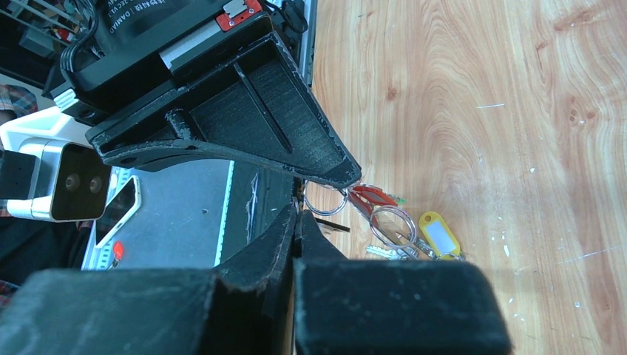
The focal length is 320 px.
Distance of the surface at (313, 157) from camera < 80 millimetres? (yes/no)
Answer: no
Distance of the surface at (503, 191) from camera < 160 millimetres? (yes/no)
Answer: no
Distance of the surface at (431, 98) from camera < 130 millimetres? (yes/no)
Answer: no
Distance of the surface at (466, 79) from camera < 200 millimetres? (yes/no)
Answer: no
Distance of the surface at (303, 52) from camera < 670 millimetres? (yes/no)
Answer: yes
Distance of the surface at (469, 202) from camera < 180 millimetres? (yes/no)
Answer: no
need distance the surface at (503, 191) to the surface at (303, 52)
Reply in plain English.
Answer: ~325 millimetres
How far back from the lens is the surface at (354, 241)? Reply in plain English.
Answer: Somewhere near 339 millimetres.
